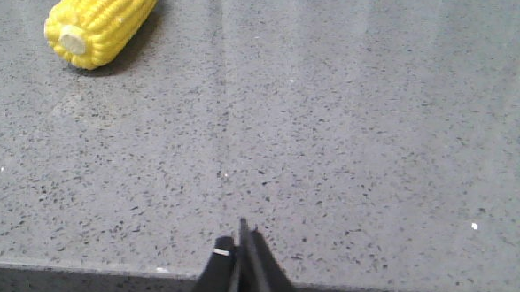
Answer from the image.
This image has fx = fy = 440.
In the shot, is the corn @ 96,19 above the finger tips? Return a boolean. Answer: True.
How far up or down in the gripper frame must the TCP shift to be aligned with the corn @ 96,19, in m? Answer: Move the gripper 0.049 m up.
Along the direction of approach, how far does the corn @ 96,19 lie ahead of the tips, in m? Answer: 0.202 m more.
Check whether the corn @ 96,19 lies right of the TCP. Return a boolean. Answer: False
